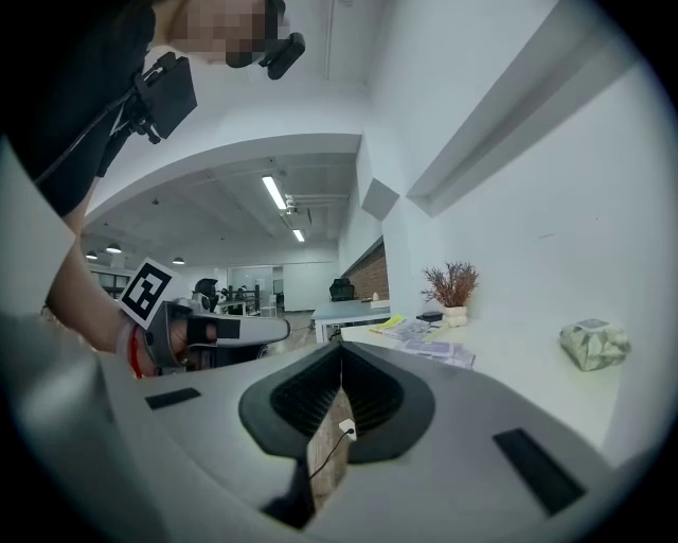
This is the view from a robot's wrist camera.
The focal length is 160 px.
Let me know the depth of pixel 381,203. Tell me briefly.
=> Roughly 4 ft.
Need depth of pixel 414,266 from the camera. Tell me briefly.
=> Somewhere near 3 ft.
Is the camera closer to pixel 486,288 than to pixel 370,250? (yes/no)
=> yes
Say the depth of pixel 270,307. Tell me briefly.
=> Looks like 15 ft.
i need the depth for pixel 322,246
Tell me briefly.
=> Approximately 17 ft.
